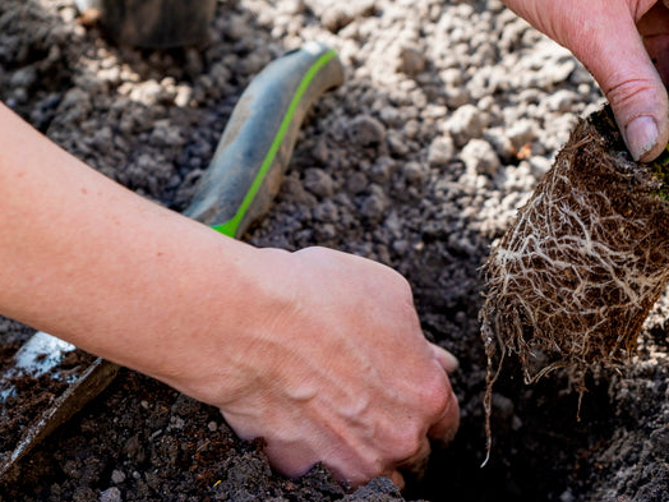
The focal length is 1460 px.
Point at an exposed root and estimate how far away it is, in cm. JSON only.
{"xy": [587, 257], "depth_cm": 56.0}
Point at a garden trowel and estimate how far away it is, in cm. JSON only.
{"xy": [86, 377], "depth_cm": 57.1}
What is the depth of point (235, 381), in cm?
54.3
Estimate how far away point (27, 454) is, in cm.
56.1
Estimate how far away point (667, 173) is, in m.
0.544
